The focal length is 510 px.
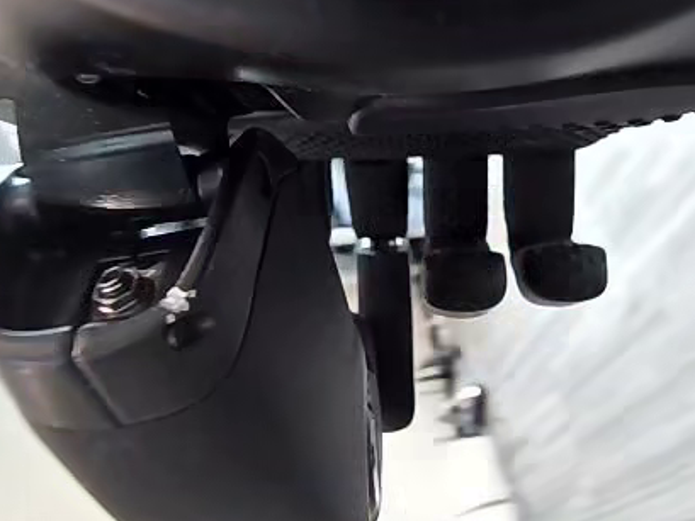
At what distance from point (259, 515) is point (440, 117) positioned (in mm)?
58

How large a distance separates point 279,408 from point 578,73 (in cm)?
5.4

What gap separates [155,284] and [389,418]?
9.8 cm

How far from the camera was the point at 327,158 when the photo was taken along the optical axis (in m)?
0.10

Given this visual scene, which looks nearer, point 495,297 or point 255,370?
point 255,370

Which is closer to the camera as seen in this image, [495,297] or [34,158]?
[34,158]

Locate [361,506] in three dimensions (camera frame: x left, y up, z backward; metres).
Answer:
(-0.002, -0.041, -0.088)

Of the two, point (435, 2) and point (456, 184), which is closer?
point (435, 2)

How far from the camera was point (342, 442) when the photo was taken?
8.1cm

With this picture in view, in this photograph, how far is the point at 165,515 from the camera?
2.61 inches

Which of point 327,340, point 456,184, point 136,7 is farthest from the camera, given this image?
point 456,184

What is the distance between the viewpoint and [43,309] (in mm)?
62

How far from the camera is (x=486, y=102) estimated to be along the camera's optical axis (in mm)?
63

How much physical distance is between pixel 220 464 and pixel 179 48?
0.156 feet

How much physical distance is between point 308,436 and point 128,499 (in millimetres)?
23

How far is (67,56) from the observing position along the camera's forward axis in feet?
0.18

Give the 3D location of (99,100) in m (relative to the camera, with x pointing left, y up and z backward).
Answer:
(0.029, 0.019, -0.060)

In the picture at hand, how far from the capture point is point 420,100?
0.06 m

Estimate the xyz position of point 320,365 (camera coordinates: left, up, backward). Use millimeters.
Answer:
(4, -15, -75)

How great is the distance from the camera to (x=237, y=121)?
7.6 centimetres

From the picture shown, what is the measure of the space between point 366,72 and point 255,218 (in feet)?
0.08

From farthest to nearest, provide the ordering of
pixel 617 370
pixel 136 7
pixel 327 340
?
pixel 617 370
pixel 327 340
pixel 136 7

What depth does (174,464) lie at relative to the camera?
0.06 metres
